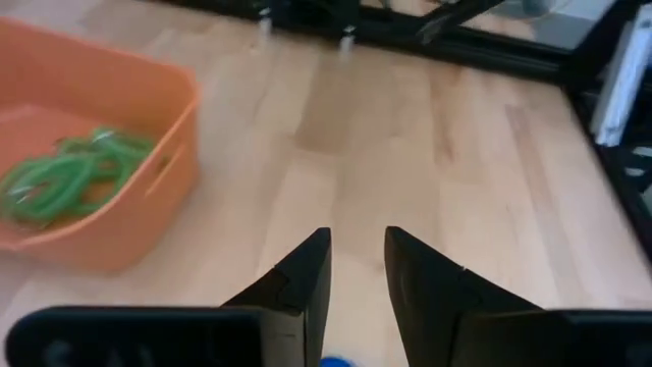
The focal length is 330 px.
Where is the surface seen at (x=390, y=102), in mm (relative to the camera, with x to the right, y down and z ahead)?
(70, -96, 372)

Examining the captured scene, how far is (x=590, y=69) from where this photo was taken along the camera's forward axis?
0.418m

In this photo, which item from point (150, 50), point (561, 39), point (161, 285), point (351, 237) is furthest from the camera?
point (561, 39)

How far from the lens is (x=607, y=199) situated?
1.064 ft

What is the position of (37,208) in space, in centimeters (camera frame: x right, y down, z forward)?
(-19.6, 1.4, 22.0)

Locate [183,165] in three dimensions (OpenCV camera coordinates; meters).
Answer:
(-0.103, -0.015, 0.233)

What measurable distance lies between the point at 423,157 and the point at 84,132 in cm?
31.1

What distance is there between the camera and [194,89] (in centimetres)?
22.2

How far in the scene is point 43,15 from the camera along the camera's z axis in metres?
0.389

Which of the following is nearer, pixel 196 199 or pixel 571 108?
pixel 196 199

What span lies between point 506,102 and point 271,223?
0.328 m

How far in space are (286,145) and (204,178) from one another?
0.081 m

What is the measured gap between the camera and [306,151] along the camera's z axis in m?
0.311

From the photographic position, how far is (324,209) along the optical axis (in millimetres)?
275

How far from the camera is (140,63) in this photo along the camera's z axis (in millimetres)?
236

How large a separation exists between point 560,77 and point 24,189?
575mm

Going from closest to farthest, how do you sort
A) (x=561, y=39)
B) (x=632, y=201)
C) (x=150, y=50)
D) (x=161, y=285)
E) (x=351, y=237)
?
(x=161, y=285) < (x=351, y=237) < (x=632, y=201) < (x=150, y=50) < (x=561, y=39)

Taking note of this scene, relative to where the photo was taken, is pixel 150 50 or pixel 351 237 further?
pixel 150 50

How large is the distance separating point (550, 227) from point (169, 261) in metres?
0.318

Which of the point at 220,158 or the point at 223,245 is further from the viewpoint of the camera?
the point at 220,158

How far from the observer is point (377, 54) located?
0.430 m

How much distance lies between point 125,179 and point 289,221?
0.129m

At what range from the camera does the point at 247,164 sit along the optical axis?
293mm
